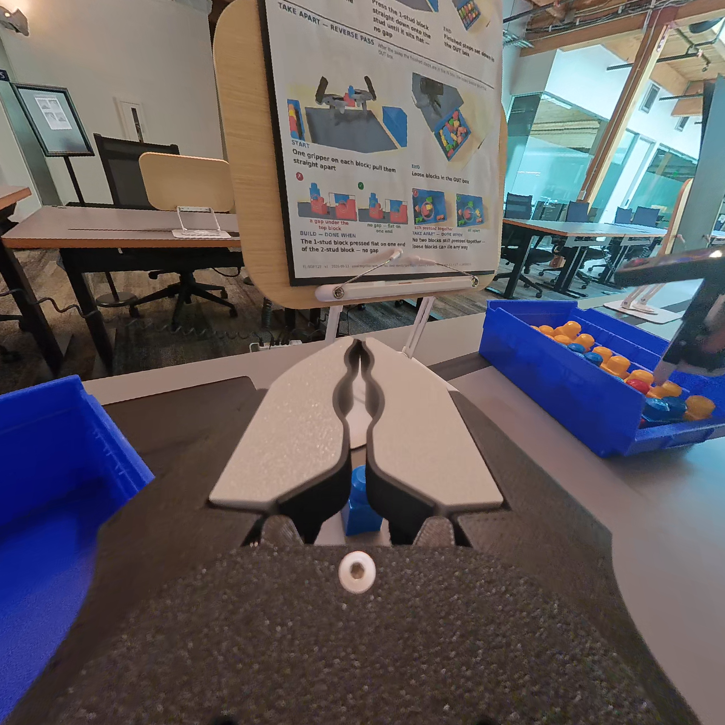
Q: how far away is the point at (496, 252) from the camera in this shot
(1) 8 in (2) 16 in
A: 2
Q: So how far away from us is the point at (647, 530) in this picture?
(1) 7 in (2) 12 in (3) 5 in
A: 2
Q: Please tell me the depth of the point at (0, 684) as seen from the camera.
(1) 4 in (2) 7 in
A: 2
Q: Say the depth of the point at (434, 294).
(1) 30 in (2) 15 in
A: 2
